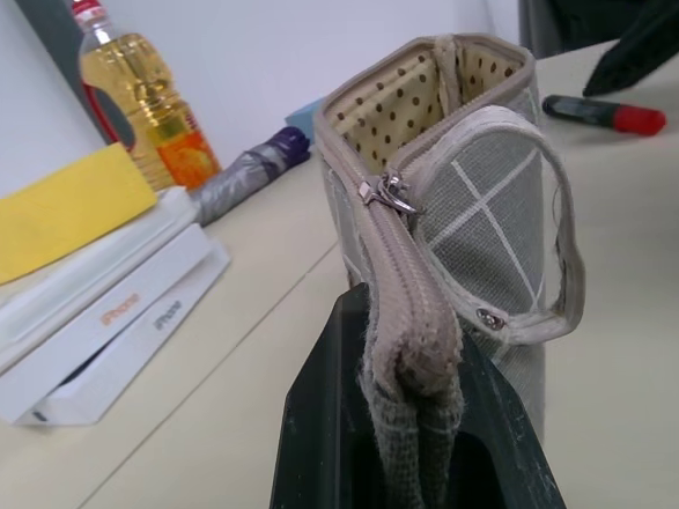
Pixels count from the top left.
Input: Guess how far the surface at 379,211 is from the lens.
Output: 3.2 in.
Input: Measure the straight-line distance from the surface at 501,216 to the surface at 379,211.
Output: 1.5 in.
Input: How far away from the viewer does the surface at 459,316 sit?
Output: 3.6 in.
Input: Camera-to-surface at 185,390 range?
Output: 10.7 in.
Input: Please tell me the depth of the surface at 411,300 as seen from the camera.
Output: 2.4 in.
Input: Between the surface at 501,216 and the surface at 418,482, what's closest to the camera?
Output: The surface at 418,482.
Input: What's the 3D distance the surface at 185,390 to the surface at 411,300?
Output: 9.7 in.
